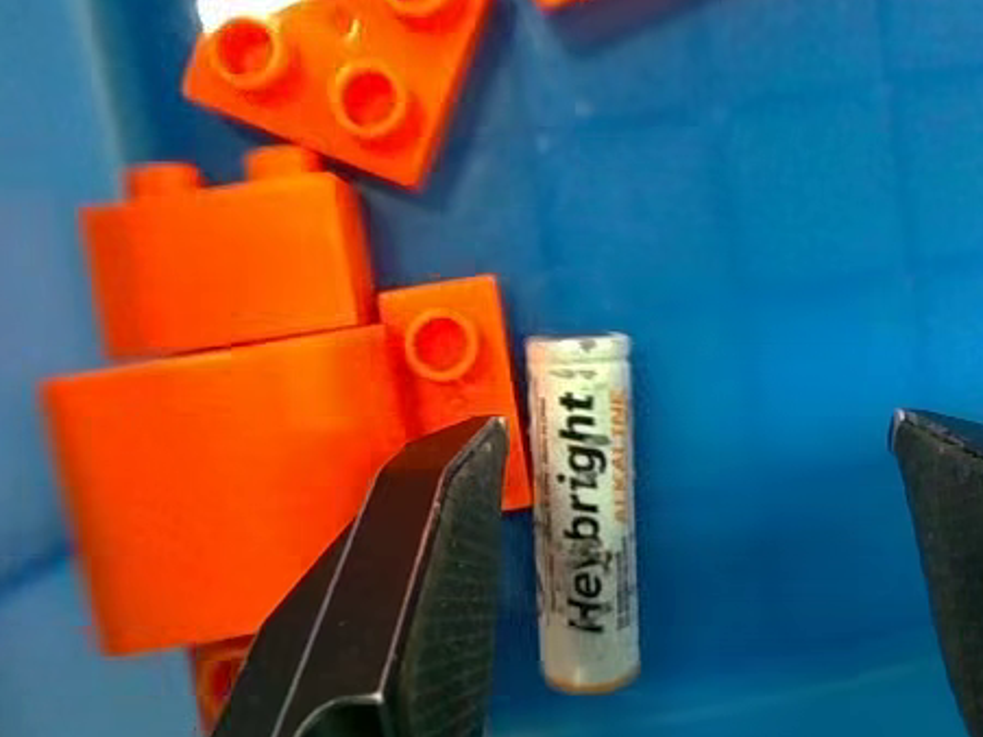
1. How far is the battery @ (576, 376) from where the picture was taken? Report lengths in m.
0.112 m
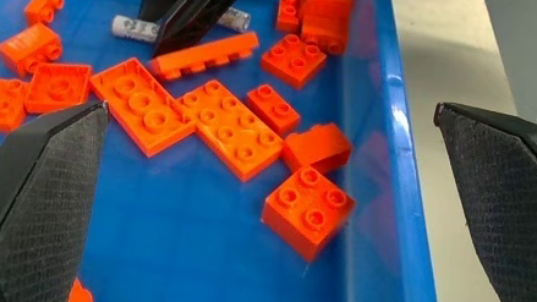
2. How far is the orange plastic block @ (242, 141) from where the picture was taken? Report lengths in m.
0.245 m
